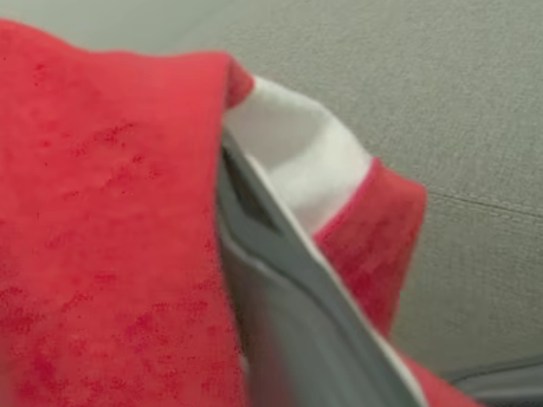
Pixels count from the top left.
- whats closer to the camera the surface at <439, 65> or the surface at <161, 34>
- The surface at <439, 65>.
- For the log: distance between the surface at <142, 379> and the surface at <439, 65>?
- ~53.4 centimetres.
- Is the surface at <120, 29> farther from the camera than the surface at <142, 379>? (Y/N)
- Y.
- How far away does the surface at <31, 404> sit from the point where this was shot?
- ~9.0 centimetres.
